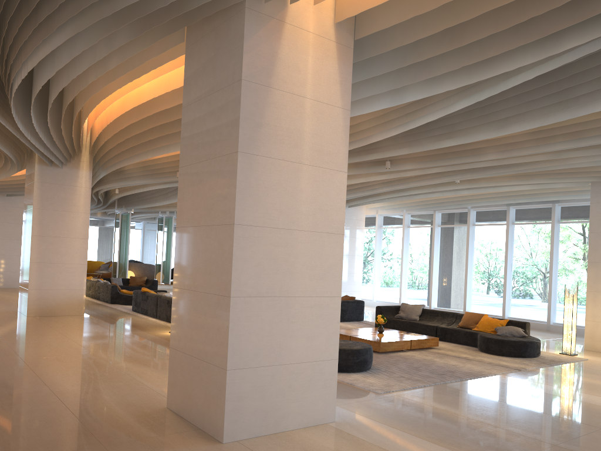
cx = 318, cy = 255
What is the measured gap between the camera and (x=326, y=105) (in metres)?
5.05

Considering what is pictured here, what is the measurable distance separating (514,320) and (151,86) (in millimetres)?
8121

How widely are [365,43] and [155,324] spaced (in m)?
8.44

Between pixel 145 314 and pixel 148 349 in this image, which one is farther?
pixel 145 314

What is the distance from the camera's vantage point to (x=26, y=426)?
464 cm

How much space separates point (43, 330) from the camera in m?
10.0

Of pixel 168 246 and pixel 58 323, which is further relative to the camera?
pixel 168 246

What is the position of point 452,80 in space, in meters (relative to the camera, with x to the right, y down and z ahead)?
(1.44, -1.88, 5.57)

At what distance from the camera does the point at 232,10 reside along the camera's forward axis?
4666 mm

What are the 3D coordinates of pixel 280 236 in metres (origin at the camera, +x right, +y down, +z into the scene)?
(-0.35, -0.17, 4.75)

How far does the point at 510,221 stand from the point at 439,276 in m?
3.18

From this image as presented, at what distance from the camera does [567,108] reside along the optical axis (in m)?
6.31

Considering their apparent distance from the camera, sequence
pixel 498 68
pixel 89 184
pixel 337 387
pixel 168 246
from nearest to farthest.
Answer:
pixel 498 68 → pixel 337 387 → pixel 89 184 → pixel 168 246

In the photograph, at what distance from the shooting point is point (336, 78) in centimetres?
513

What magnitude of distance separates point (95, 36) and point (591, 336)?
1061 centimetres

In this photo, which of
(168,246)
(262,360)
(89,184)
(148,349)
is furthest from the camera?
(168,246)

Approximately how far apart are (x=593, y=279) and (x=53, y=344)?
415 inches

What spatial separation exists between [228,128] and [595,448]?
4.43 meters

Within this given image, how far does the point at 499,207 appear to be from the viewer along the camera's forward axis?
15.7m

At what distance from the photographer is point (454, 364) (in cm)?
853

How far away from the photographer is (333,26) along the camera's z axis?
5088 mm

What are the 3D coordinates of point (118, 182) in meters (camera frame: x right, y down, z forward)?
(-5.73, -2.09, 14.89)
